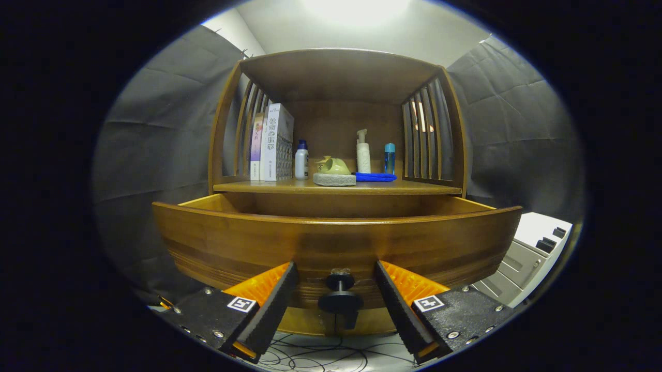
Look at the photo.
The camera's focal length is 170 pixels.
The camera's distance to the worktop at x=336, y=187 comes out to twenty-nine centimetres.
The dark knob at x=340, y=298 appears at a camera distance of eleven centimetres.
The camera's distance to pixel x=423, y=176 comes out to forty-nine centimetres.
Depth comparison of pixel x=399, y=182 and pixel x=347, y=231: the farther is pixel x=399, y=182.
